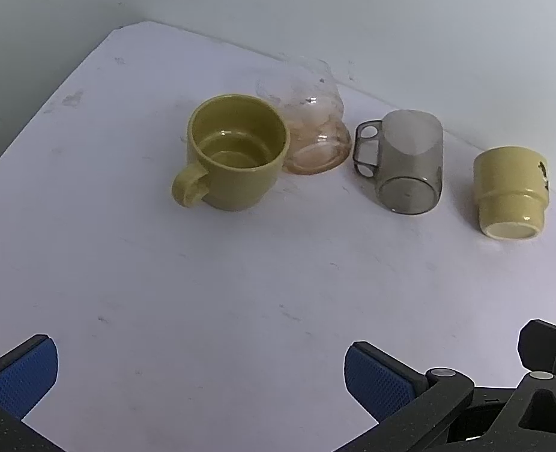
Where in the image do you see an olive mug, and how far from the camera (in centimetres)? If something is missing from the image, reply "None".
(235, 153), 43.2cm
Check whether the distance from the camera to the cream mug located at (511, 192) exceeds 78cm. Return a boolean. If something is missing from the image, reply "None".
false
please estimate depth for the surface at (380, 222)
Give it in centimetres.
45.3
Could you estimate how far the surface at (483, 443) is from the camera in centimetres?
6.7
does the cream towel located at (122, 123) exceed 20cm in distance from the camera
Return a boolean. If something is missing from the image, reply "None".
None
